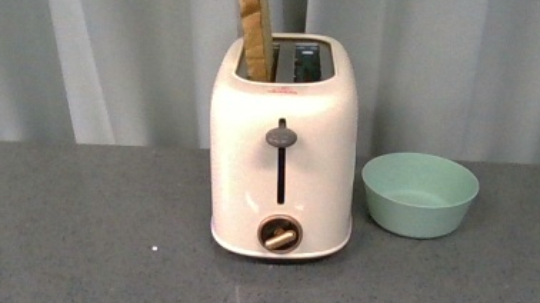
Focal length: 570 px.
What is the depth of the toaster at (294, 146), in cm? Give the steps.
Real size ~ 12.2 cm
Endpoints: (210, 146), (355, 146)
Size in the image = 355 - 210 = 145 px
Distance from the camera = focal length * real size / size in the image = 570 * 12.2 / 145 = 48.0 cm
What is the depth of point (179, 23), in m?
0.696
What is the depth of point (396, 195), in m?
0.645
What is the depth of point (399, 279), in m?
0.526
